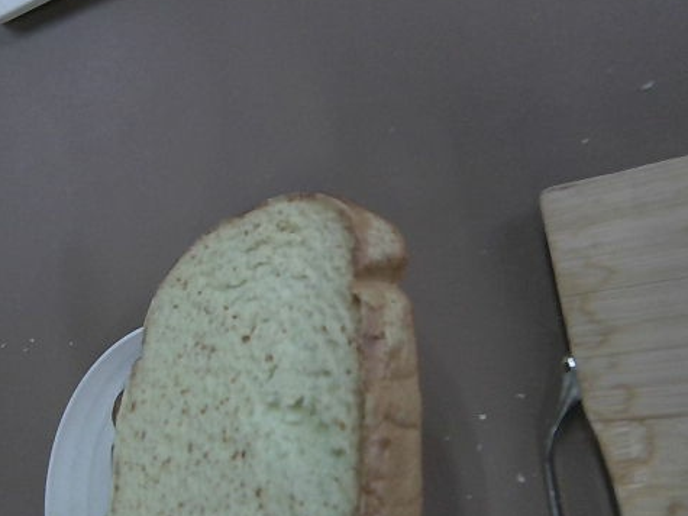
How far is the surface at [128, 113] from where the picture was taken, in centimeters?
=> 37.9 centimeters
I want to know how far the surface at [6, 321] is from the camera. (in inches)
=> 16.4 inches
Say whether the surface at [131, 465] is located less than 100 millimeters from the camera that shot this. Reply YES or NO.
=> NO
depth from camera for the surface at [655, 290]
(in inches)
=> 9.3 inches
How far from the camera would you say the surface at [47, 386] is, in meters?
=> 0.395 meters
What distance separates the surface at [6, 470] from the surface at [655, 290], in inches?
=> 15.0 inches
